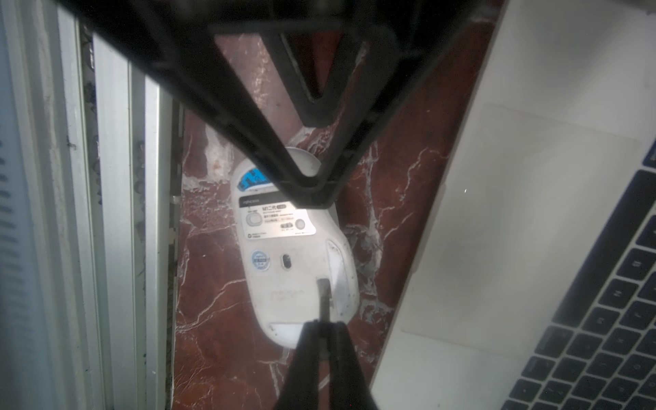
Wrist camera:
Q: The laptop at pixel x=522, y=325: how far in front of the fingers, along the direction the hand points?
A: 3.8 centimeters
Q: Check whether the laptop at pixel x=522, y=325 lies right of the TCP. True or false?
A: true
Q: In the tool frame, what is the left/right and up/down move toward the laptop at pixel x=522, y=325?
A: right by 12.8 centimeters / down by 4.4 centimeters
